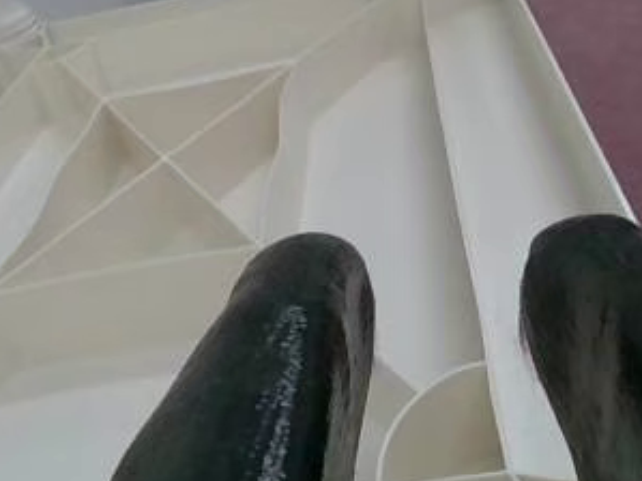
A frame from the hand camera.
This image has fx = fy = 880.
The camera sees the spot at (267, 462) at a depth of 6.1 cm.
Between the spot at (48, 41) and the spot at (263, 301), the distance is 46.6 cm.
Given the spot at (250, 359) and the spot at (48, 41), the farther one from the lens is the spot at (48, 41).
